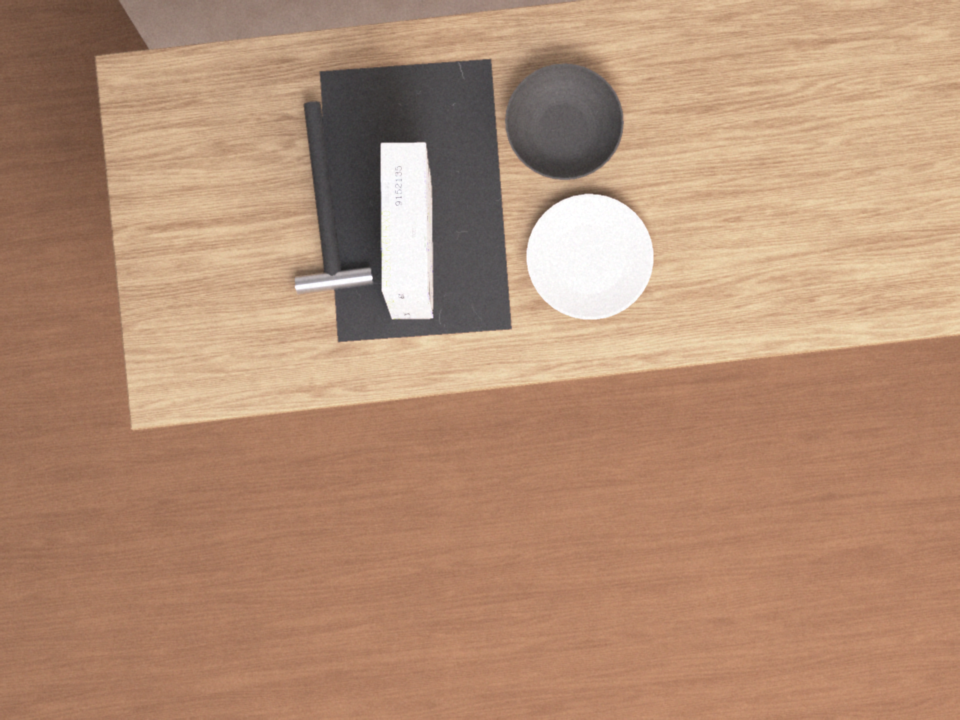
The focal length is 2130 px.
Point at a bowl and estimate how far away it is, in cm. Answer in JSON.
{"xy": [564, 121], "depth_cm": 311.1}
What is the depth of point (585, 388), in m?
3.909
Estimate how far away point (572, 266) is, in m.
3.087
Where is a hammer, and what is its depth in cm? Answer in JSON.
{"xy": [326, 217], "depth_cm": 307.4}
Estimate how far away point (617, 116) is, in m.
3.081
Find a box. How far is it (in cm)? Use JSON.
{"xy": [406, 230], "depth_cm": 280.1}
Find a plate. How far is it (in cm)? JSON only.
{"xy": [590, 256], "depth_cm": 308.9}
